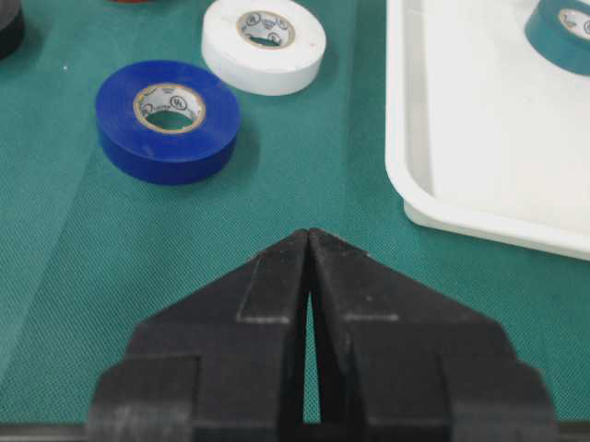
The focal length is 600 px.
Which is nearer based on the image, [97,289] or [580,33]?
[97,289]

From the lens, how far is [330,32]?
39.5 centimetres

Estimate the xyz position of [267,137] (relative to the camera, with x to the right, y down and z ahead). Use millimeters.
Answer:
(-13, -51, 330)

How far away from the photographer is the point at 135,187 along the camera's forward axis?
0.294 metres

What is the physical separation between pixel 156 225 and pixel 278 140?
0.286 ft

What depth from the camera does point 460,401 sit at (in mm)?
70

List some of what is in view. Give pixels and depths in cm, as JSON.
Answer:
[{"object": "blue roll", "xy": [169, 120], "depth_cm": 32.1}]

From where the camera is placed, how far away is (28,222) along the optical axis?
273 millimetres

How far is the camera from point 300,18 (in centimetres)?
36.9

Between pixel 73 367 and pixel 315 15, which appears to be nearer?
pixel 73 367

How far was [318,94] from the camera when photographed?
358 millimetres

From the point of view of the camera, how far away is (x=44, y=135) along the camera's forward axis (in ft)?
0.995

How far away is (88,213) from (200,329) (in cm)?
21.6

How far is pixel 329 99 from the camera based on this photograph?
357mm

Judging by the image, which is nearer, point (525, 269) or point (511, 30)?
point (525, 269)

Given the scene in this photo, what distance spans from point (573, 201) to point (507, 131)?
59 millimetres

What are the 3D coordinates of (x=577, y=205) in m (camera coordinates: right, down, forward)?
(0.164, -0.014, 0.343)

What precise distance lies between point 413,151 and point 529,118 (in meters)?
0.093
